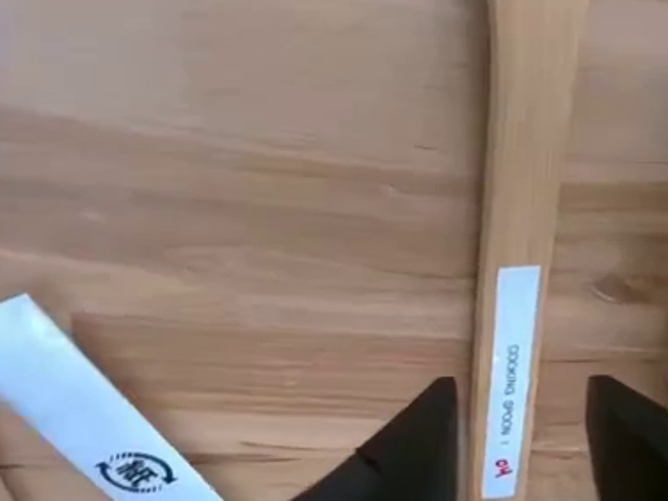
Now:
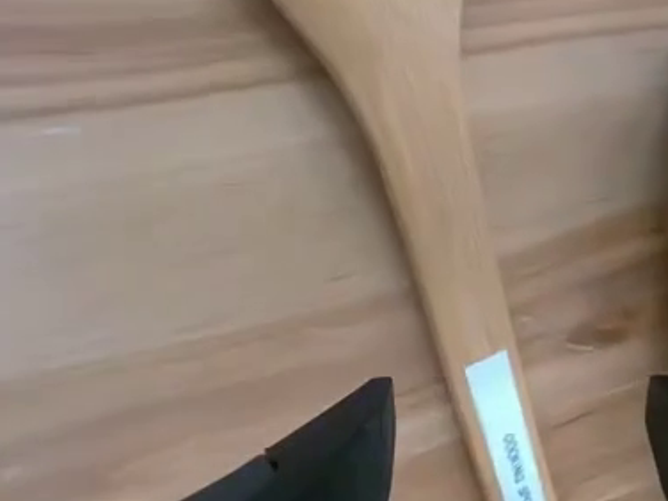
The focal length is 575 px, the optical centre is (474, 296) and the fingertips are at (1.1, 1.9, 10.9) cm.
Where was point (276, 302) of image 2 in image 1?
[362, 149]
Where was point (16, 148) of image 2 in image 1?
out of view
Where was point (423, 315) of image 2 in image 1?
[480, 209]
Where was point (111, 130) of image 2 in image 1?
out of view
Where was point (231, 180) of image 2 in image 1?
[363, 25]
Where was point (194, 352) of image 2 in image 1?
[277, 168]
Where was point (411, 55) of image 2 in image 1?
out of view
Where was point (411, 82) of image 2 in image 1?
out of view
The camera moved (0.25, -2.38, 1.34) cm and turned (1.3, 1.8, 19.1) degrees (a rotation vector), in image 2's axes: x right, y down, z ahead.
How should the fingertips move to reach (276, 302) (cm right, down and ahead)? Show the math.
Same point in image 1: (362, 149)
Lens distortion: small
With the camera's turn undone = (362, 149) rotated by (-1.3, -1.8, -19.1) degrees = (304, 209)
Disparity in y = 209 − 302 = -93 px
Pixels from centre = 209 − 296 = -87 px
Depth = (focal length × move down − pixels from centre × move ahead) ÷ disparity = (575 × (-2.38) − (-87) × 1.34) ÷ (-93) = (-1368.5 − (-116.58)) ÷ (-93) = -1251.92 ÷ (-93) = 13.5 cm
Right of the camera = (x − centre x) × depth ÷ focal length = (276 − 474) × 13.5 ÷ 575 = -4.6 cm
Down from the camera = (y − centre y) × depth ÷ focal length = (302 − 296) × 13.5 ÷ 575 = 0.1 cm
Offset = (right, down, depth) − fingertips = (-4.6, 0.1, 13.5) − (1.1, 1.9, 10.9) = (-5.7, -1.8, 2.6) cm
Between the fingers? no
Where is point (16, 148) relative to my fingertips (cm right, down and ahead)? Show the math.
Same point in image 1: out of view, so can't triangulate
Estimated depth ≈ 10.7 cm
Right of the camera ≈ -8.7 cm
Down from the camera ≈ -2.8 cm
Offset = (right, down, depth) − fingertips = (-8.7, -2.8, 10.7) − (1.1, 1.9, 10.9) = (-9.8, -4.7, -0.2) cm
Between the fingers? no
